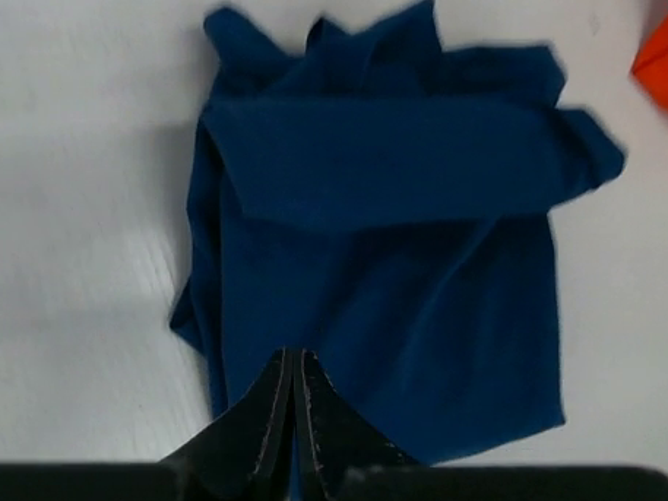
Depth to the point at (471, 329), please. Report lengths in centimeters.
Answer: 27.6 cm
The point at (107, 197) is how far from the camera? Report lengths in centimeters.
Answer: 24.0 cm
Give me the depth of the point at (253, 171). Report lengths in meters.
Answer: 0.188 m
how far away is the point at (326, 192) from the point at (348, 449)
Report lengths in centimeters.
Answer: 12.8 cm
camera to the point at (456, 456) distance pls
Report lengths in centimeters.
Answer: 27.5 cm
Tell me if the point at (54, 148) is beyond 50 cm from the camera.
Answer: nope
